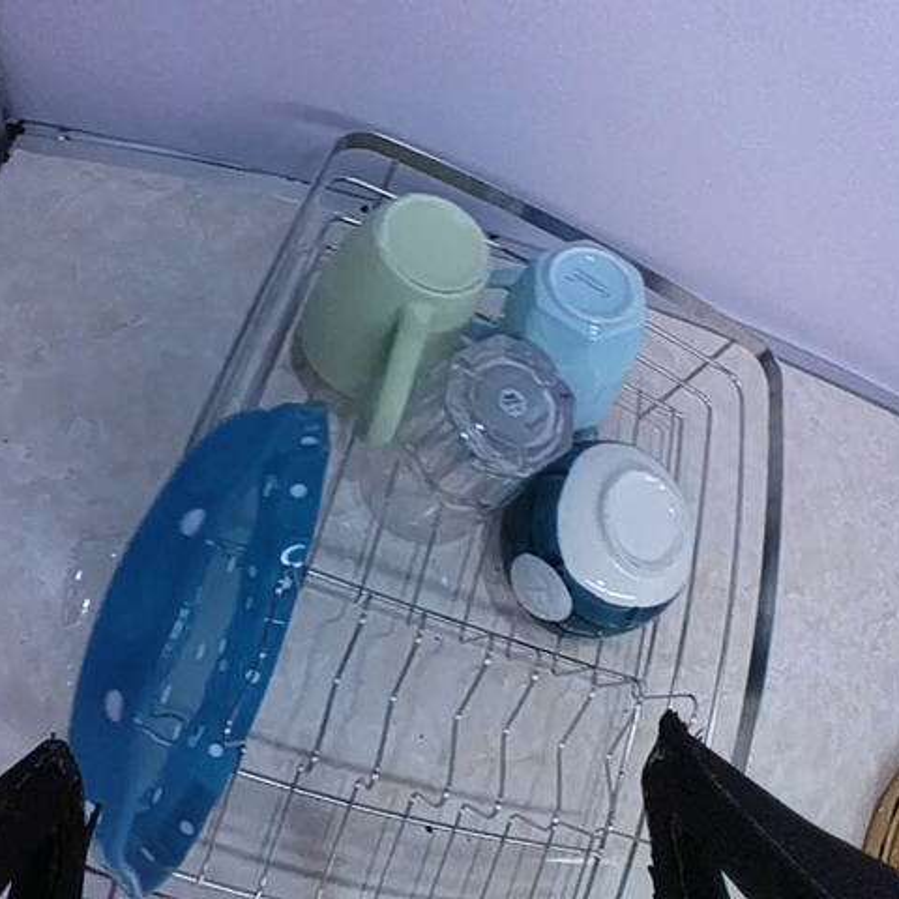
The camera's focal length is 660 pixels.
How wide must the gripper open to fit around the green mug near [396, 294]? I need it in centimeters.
7.5 centimeters.

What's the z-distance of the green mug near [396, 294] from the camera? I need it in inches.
11.3 inches.

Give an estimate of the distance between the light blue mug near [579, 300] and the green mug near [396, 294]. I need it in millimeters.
91 millimeters.

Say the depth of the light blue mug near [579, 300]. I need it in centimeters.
30.0 centimeters.

